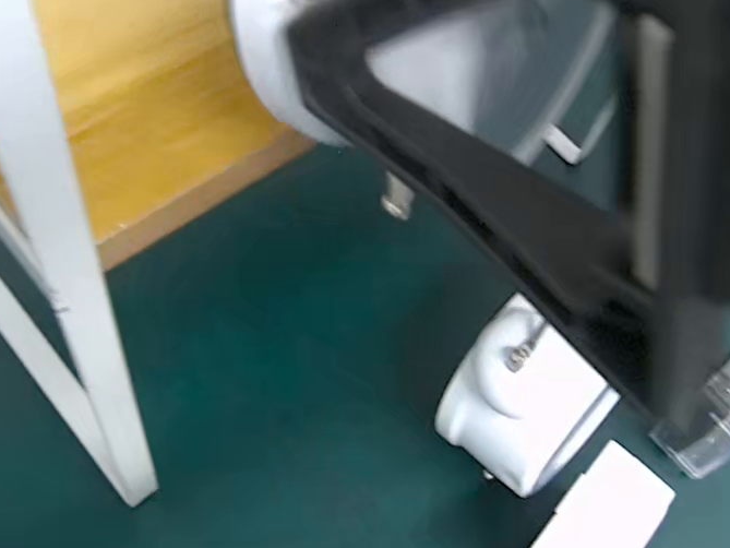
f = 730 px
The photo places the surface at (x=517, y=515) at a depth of 0.31 m.
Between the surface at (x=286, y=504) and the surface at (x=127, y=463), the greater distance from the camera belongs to the surface at (x=286, y=504).
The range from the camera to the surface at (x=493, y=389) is 0.25 m.
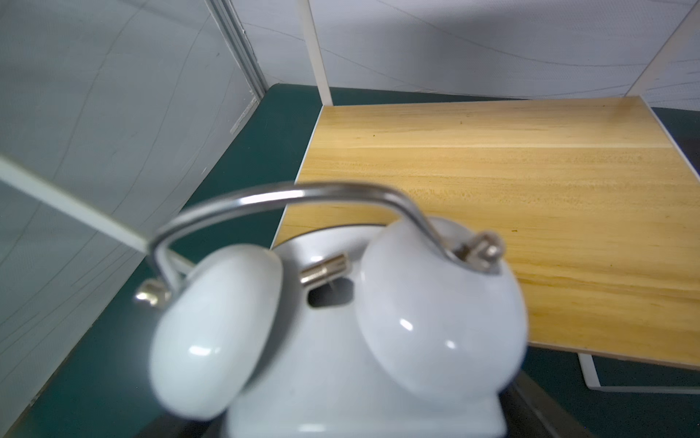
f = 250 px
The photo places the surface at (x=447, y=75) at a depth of 0.48 m.
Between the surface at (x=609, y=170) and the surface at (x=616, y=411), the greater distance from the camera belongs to the surface at (x=616, y=411).
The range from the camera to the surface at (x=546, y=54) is 0.41 m.
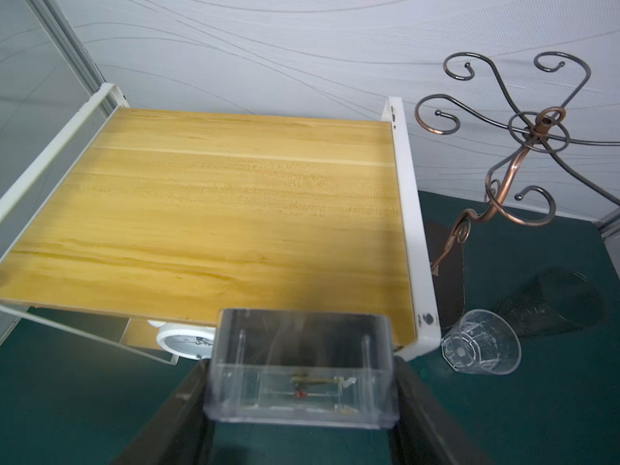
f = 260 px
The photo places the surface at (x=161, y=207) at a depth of 0.20 m.
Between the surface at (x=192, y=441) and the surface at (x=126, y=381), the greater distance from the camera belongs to the surface at (x=126, y=381).
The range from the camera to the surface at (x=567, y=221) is 0.64 m.
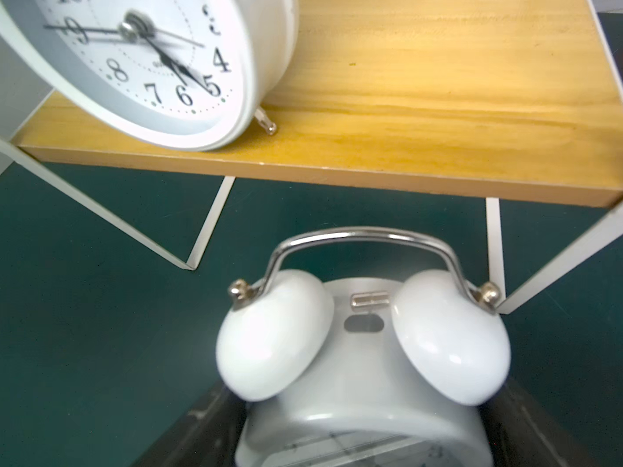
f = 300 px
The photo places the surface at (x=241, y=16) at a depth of 0.08 m.
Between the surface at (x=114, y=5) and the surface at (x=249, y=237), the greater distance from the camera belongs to the surface at (x=249, y=237).
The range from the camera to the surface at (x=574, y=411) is 0.19 m.
